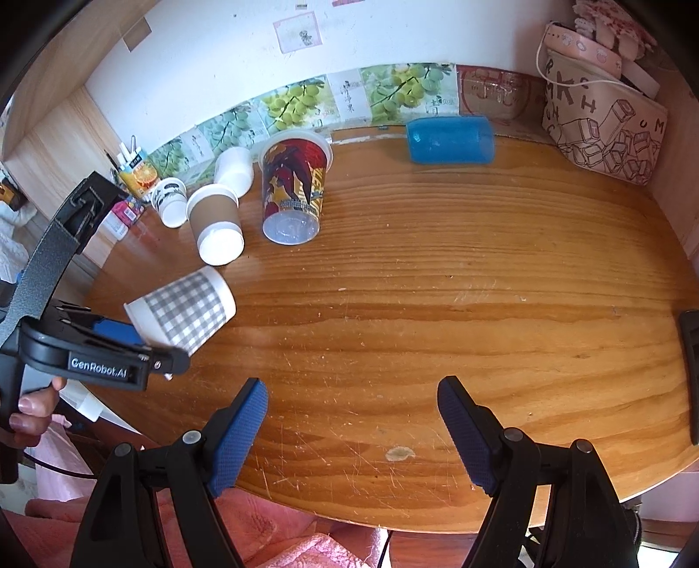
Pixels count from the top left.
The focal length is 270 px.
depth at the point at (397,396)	18 cm.
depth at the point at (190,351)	18 cm.
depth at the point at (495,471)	6 cm.
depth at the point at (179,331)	17 cm.
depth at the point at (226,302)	21 cm.
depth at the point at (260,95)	36 cm.
